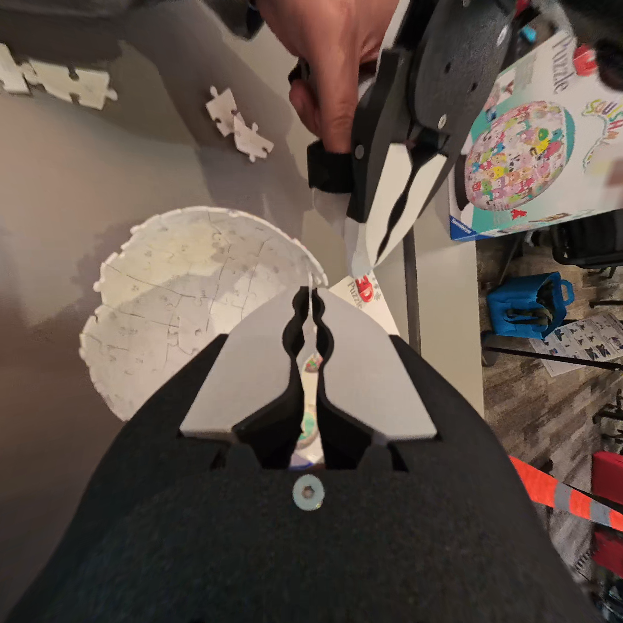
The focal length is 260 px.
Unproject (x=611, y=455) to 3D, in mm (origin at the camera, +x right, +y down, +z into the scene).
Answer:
(3330, 1596, 2898)

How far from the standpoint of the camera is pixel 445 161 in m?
0.164

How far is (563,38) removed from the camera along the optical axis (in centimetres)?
27.6

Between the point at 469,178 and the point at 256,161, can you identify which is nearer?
the point at 256,161

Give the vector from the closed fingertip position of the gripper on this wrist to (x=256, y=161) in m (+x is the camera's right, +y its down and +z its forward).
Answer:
(-0.051, -0.129, 0.100)

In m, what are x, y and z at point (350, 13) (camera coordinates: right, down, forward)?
(0.018, -0.137, 0.120)

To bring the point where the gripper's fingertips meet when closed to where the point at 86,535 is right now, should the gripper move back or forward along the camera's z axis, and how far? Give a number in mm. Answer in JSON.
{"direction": "back", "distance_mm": 97}

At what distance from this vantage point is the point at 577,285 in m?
2.647

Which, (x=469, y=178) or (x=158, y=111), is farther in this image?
(x=469, y=178)

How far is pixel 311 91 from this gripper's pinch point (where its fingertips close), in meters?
0.132

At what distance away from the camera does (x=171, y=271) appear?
0.567 ft

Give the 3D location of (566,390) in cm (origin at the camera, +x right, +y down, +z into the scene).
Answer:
(244.7, 75.4, 250.6)

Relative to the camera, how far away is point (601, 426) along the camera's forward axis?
306.9 centimetres

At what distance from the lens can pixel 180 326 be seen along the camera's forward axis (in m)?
0.188

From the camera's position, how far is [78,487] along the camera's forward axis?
6.98 inches

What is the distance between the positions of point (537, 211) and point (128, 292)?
0.420 meters

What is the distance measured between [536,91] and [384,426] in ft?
1.437

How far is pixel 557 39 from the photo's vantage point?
27.9cm

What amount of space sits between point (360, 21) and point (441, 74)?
48 millimetres

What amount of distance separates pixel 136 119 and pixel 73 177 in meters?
0.063

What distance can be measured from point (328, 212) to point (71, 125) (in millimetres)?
183

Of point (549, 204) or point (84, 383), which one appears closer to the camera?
point (84, 383)

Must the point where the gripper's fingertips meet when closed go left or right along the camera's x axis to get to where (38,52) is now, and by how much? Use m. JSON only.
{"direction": "left", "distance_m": 0.174}

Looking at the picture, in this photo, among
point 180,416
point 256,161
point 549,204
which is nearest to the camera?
point 180,416

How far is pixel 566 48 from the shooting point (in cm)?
27.4

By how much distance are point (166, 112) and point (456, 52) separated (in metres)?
0.203

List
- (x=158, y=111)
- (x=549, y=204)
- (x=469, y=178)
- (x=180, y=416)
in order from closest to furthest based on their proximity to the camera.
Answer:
(x=180, y=416) → (x=158, y=111) → (x=549, y=204) → (x=469, y=178)
